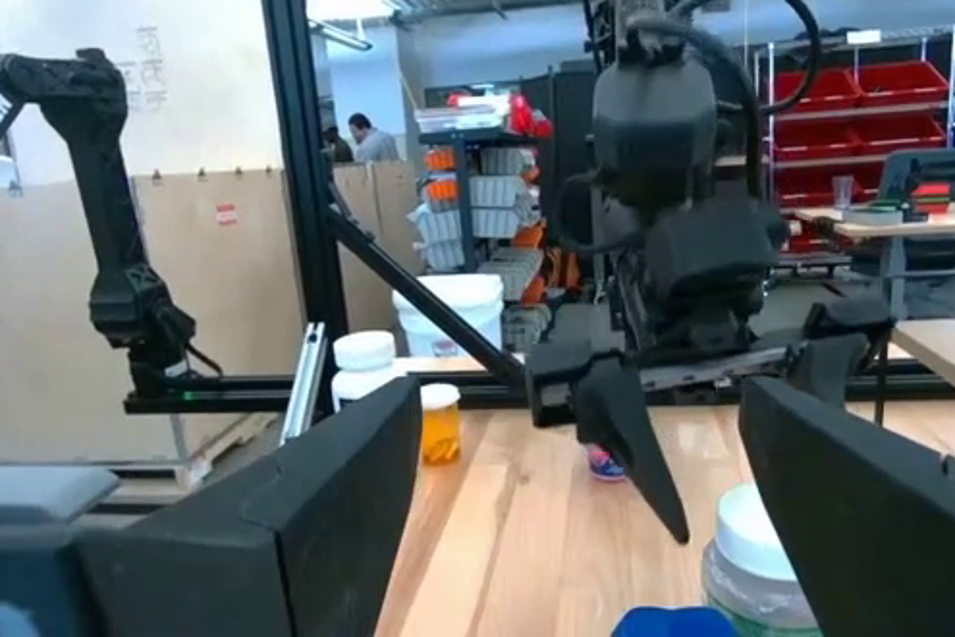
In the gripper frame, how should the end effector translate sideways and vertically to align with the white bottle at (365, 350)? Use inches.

Left: 5.6 in, then down: 6.9 in.

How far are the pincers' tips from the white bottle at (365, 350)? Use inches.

Approximately 17.3 in.

